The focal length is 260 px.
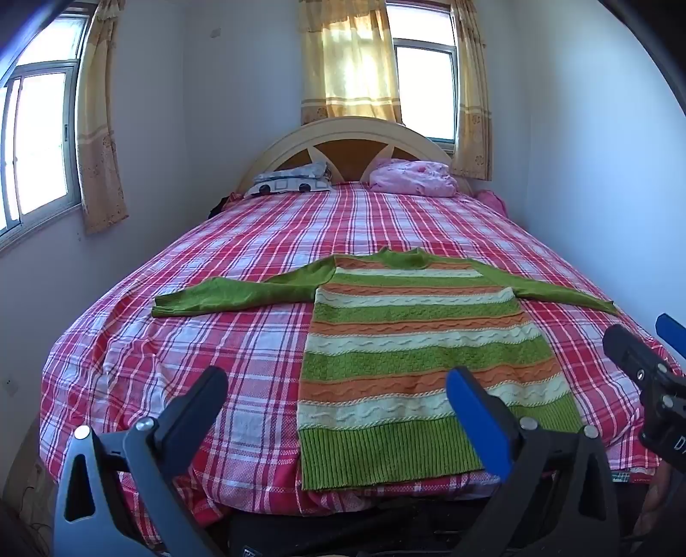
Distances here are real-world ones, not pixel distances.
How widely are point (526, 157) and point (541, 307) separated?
2193mm

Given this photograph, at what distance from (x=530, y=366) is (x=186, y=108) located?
2.802 metres

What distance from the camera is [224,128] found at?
1.816 m

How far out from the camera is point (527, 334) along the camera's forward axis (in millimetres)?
338

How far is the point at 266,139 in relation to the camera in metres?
1.883

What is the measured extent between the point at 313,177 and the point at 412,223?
1.017m

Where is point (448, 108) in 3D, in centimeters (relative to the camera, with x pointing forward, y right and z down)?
(168.1, 95.5, -154.6)

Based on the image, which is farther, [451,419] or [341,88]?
[341,88]

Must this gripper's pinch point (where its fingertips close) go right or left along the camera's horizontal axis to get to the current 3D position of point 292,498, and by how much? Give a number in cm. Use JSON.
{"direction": "left", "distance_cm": 4.1}

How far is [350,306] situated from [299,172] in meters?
1.555

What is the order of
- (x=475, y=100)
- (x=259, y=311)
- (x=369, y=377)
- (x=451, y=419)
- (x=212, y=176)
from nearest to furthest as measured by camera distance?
1. (x=451, y=419)
2. (x=369, y=377)
3. (x=259, y=311)
4. (x=475, y=100)
5. (x=212, y=176)

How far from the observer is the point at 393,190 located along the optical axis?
153.2 centimetres

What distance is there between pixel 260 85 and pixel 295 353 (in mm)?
2280

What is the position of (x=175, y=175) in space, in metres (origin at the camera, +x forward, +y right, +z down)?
(1.744, -1.338, -0.960)

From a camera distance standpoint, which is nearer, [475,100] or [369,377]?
[369,377]

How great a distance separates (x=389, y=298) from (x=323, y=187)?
1409 mm

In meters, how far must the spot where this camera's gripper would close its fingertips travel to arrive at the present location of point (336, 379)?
0.189

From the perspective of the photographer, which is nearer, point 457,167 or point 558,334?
point 558,334

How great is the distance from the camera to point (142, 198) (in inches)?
55.37

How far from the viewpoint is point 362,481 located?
191mm

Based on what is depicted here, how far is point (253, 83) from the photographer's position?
161.9cm

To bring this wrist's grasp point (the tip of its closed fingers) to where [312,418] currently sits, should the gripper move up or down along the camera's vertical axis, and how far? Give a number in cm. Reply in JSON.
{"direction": "down", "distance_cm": 10.1}

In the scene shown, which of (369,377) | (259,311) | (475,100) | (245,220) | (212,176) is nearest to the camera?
(369,377)

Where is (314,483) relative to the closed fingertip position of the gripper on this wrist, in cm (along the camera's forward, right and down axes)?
(6.2, -1.9, 14.2)

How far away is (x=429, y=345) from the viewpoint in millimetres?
338

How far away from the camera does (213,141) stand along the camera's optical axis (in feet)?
6.138

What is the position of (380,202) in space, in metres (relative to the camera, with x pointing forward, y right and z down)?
(1.298, 0.235, -0.459)
